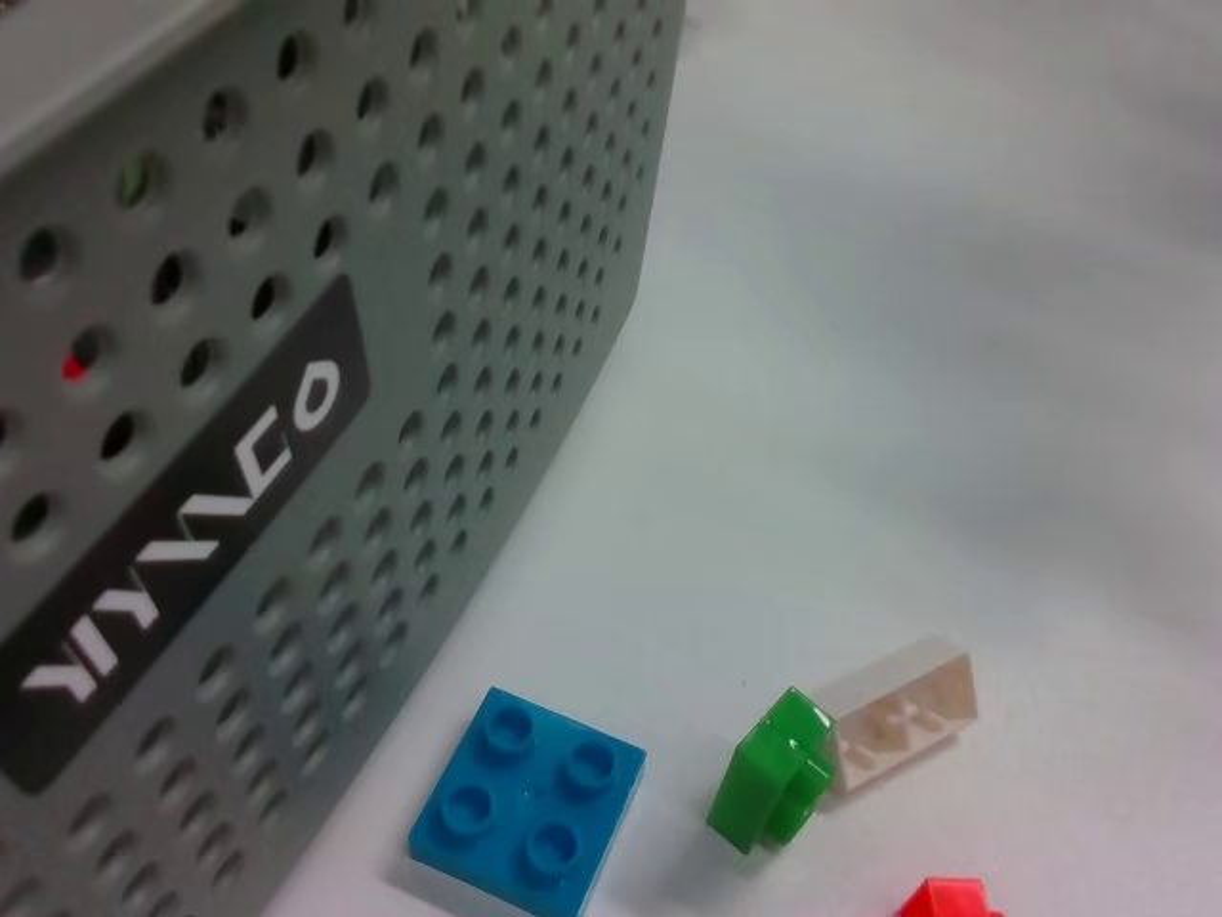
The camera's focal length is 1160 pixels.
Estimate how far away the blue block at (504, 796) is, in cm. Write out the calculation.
Real size: about 3.1 cm
Opposite edges: (444, 770), (612, 842)
Size in the image = sqrt((612 - 444)^2 + (842 - 770)^2) = 183 px
Distance = focal length * real size / size in the image = 1160 * 3.1 / 183 = 19.7 cm
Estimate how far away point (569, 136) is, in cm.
17.7
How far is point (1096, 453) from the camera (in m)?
0.27
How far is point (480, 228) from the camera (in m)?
0.16
